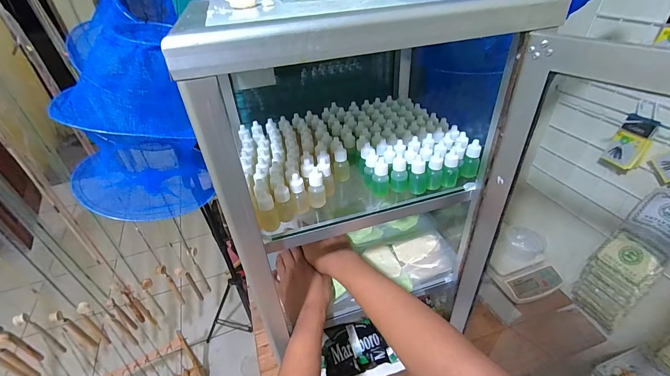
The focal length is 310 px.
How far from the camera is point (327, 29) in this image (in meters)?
0.245

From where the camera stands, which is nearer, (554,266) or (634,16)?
(634,16)

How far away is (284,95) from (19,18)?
1.791 ft

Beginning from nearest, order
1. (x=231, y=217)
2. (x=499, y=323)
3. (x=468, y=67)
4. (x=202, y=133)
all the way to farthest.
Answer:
1. (x=202, y=133)
2. (x=231, y=217)
3. (x=468, y=67)
4. (x=499, y=323)

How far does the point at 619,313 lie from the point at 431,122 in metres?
0.626

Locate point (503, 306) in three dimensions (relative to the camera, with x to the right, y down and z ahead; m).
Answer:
(0.426, 0.301, 0.786)

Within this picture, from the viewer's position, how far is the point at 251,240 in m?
0.335

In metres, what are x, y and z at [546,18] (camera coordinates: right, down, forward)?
(0.203, -0.162, 0.298)

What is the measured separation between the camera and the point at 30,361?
3.282ft

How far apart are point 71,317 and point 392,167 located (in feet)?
3.892

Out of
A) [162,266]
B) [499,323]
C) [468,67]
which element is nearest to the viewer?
[468,67]

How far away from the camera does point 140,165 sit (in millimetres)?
534

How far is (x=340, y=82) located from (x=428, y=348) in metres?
0.541

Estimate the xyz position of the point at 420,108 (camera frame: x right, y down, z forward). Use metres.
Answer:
(0.146, -0.136, 0.534)

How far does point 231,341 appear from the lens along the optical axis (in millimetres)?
1496

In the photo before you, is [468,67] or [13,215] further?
[13,215]

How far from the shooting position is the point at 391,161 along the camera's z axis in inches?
16.78

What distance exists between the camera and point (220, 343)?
1.494 m

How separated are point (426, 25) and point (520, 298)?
773mm

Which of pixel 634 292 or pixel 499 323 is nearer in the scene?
pixel 634 292

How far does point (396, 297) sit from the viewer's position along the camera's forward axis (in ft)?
1.274

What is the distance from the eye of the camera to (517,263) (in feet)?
2.661

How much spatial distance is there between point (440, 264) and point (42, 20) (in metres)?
0.933
